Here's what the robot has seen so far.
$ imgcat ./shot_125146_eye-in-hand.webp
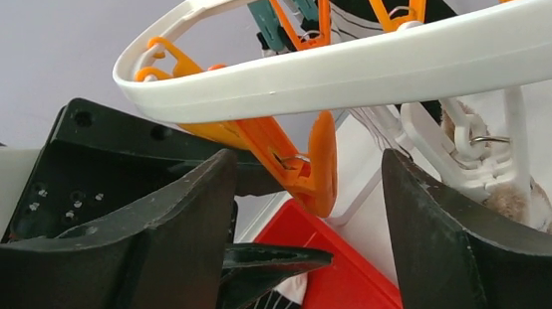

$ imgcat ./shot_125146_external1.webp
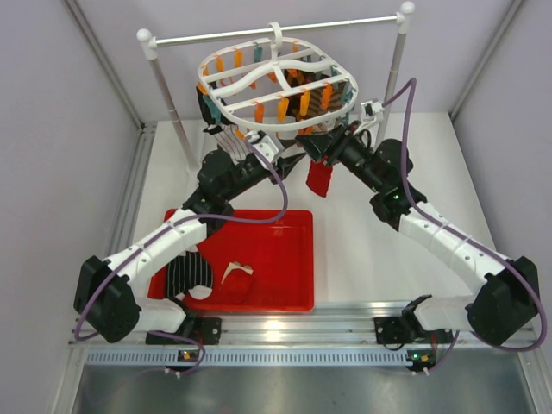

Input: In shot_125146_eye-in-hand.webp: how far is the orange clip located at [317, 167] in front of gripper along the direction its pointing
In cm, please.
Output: 0.8 centimeters
